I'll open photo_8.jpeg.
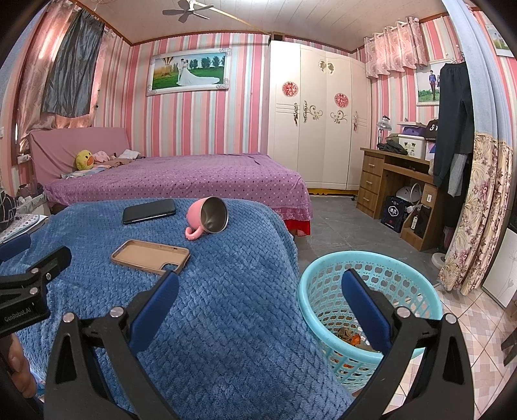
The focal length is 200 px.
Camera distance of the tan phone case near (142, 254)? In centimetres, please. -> ~31.7 centimeters
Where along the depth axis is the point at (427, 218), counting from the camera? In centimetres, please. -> ~117.2 centimeters
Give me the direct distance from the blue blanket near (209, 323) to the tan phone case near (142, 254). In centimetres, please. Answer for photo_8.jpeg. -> ~20.1 centimeters
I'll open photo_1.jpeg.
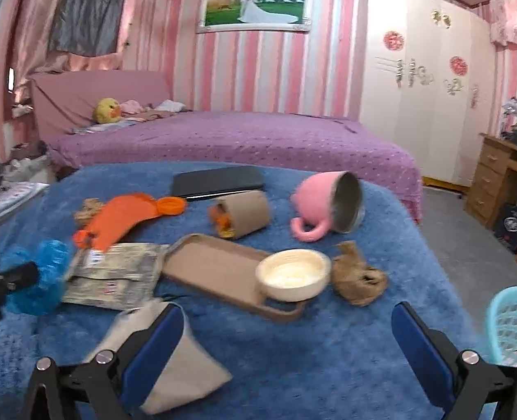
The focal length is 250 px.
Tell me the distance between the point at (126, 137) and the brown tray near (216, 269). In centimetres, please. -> ~124.2 centimeters
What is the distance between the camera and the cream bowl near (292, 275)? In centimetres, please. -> ~20.5 centimeters
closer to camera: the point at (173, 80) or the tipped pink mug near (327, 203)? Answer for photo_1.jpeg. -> the tipped pink mug near (327, 203)
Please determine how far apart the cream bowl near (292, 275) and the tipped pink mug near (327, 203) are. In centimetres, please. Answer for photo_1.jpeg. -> ~10.4 centimeters
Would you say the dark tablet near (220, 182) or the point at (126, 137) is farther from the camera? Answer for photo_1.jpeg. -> the point at (126, 137)
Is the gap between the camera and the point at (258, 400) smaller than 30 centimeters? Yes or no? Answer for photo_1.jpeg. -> yes
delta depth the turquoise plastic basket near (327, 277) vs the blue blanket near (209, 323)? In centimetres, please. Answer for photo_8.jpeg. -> ~13.9 centimeters
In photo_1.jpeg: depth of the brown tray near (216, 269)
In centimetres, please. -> ~24.0 centimeters
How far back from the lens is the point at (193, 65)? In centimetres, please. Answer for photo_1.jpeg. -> ~266.7 centimeters
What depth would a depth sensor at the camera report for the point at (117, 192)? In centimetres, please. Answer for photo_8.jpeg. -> ~101.4 centimeters
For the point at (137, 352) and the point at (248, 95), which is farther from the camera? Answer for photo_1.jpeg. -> the point at (248, 95)
